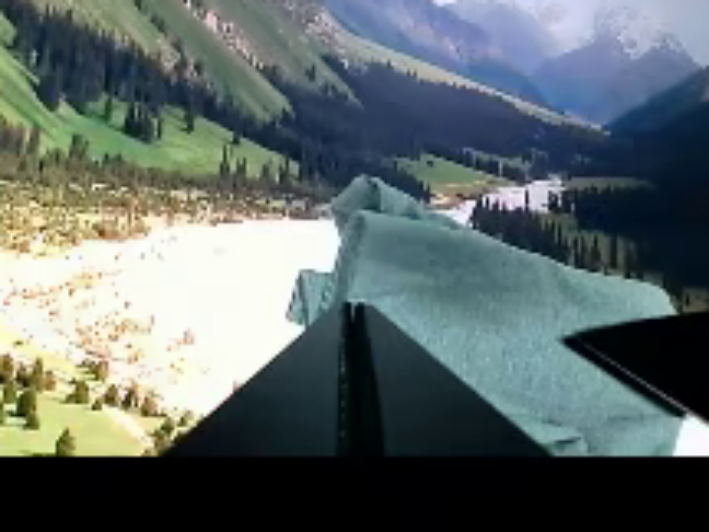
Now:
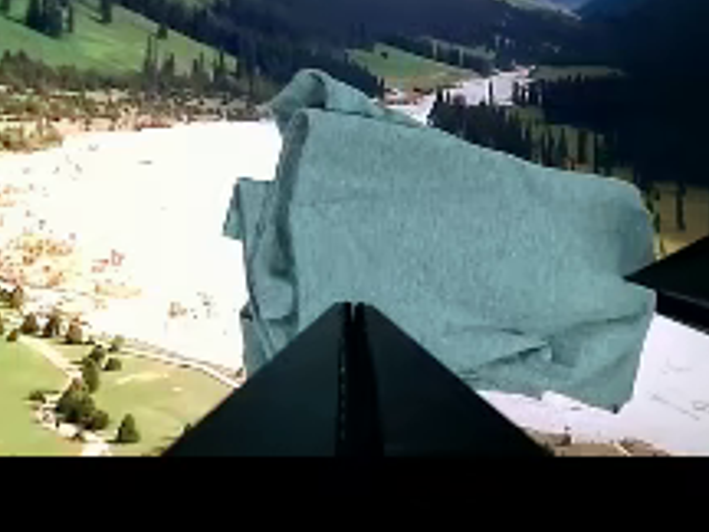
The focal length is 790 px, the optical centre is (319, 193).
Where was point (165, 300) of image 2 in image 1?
[229, 378]
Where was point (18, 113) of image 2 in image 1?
[113, 207]
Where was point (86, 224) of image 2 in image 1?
[165, 306]
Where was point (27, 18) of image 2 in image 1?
[125, 126]
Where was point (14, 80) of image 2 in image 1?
[112, 179]
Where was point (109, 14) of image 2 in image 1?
[193, 124]
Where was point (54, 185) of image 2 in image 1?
[139, 271]
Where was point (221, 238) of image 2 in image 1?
[286, 322]
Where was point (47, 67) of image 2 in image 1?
[139, 168]
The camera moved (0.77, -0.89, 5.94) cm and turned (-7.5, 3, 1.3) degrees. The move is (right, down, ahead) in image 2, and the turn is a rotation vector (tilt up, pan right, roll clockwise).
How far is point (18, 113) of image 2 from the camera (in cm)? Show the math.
Same point in image 1: (113, 207)
Lens distortion: small
Corrected for the turn = (113, 207) rotated by (7.5, -3, -1.3) degrees = (66, 108)
Disparity in x = 66 - 18 = 48 px
Pixels from centre = 66 - 319 = -253 px
Depth = (focal length · move right - pixels from centre · move ahead) / disparity = (790 · 0.77 - (-253) · 5.94) / 48 = (608.3 - (-1502.82)) / 48 = 2111.12 / 48 = 44.0 cm
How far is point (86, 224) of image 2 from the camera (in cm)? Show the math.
Same point in image 1: (165, 306)
Lens distortion: small
Corrected for the turn = (165, 306) rotated by (7.5, -3, -1.3) degrees = (125, 206)
Disparity in x = 125 - 86 = 39 px
Pixels from centre = 125 - 319 = -194 px
Depth = (focal length · move right - pixels from centre · move ahead) / disparity = (790 · 0.77 - (-194) · 5.94) / 39 = (608.3 - (-1152.36)) / 39 = 1760.66 / 39 = 45.1 cm
